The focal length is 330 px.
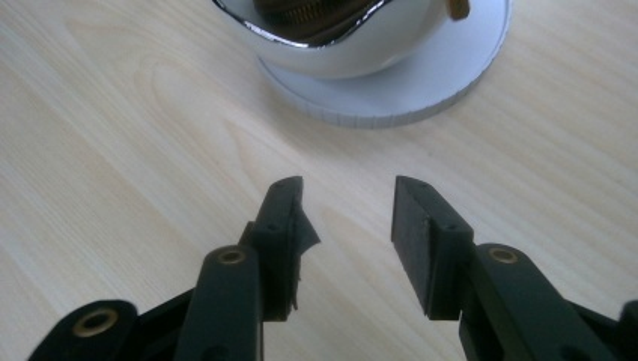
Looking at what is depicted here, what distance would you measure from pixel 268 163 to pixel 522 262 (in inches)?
6.06

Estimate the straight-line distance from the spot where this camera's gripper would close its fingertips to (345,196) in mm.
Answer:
77

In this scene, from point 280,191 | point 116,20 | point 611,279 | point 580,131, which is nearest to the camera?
point 280,191

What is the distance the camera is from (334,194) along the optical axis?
190mm

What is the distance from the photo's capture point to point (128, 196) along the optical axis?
203 mm

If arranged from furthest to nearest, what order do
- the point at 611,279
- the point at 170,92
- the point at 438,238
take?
the point at 170,92
the point at 611,279
the point at 438,238

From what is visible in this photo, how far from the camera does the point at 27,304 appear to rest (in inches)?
7.51

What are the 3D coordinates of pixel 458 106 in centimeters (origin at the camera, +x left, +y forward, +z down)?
(-8.4, 19.6, -4.5)

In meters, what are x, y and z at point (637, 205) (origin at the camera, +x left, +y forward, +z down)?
(-0.167, 0.170, 0.013)

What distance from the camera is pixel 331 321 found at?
17.2cm

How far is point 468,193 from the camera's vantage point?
0.182m

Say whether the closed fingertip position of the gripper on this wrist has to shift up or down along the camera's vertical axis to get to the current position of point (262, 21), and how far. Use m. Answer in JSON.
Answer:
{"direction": "up", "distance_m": 0.077}

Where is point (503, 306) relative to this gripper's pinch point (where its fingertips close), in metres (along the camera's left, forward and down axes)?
(-0.022, -0.058, 0.015)

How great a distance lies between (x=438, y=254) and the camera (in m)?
0.071

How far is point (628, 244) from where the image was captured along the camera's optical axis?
166 millimetres

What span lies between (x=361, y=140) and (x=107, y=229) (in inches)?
6.45

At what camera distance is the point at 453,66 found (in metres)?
0.188

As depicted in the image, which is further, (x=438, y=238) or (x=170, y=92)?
(x=170, y=92)

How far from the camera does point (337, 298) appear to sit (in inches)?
6.87

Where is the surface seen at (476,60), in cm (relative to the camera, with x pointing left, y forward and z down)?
(-9.1, 18.7, -6.9)

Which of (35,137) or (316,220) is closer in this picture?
(316,220)

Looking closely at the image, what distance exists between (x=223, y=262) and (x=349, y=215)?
12.4 centimetres

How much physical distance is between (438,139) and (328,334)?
4.93 inches

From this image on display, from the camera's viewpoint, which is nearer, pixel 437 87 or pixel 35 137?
pixel 437 87

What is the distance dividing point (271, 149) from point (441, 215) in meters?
0.141

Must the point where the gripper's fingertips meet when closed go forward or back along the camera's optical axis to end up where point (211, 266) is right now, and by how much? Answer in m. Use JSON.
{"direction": "back", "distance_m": 0.046}

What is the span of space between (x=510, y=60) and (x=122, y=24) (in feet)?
0.882
